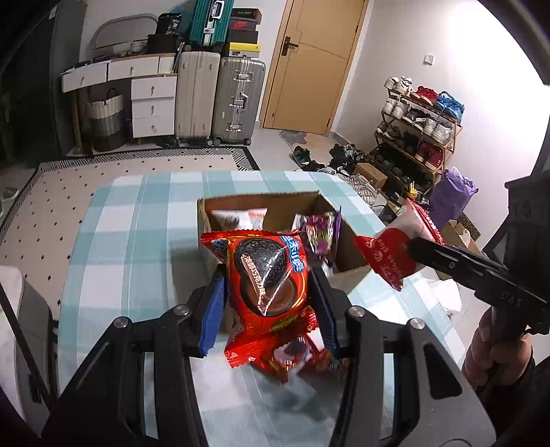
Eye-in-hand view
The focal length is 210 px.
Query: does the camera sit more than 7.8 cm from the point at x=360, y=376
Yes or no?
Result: No.
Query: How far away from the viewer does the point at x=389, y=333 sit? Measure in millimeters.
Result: The depth is 64 mm.
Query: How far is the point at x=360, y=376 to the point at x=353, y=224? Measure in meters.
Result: Just about 0.576 m.
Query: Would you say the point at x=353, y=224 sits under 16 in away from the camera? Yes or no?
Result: No.
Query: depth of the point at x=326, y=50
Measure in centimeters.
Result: It's roughly 189.8 cm from the lens.
